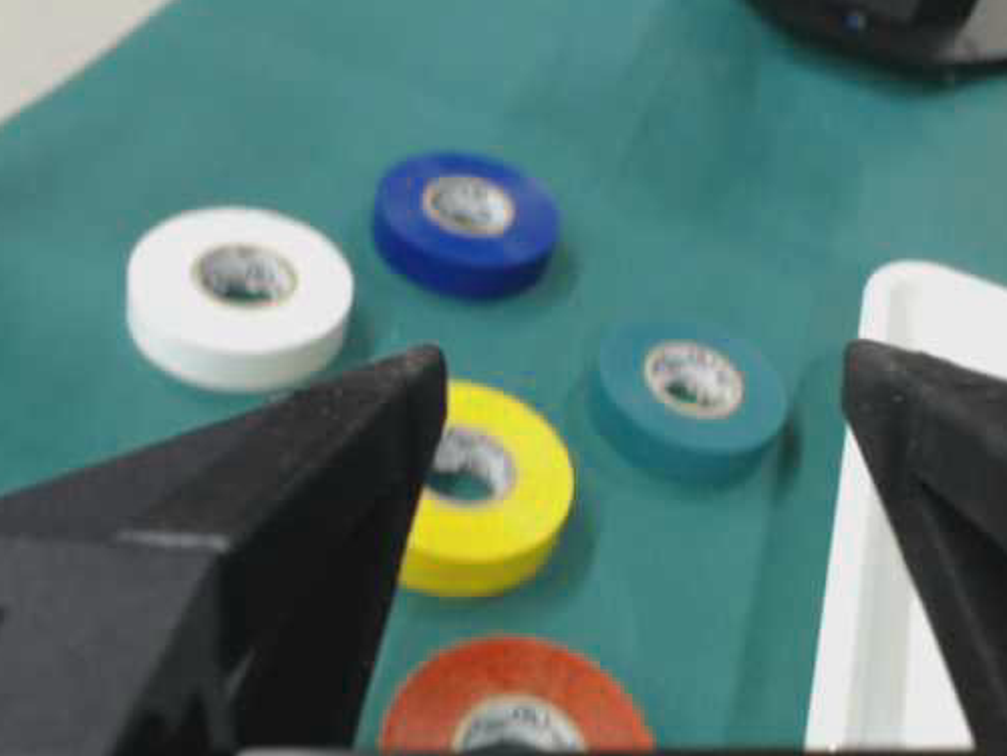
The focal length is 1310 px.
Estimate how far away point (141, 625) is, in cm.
7.9
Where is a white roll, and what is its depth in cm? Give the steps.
Pixel: (240, 297)
Endpoints: (127, 300), (351, 300)
Size in pixels = 351 - 127 = 224 px
Real size ≈ 7.4 cm
Depth = focal length × real size / size in pixels = 1310 × 7.4 / 224 = 43.3 cm
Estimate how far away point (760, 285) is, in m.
0.562
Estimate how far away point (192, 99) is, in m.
0.560
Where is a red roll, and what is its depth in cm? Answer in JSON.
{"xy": [516, 710], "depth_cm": 35.8}
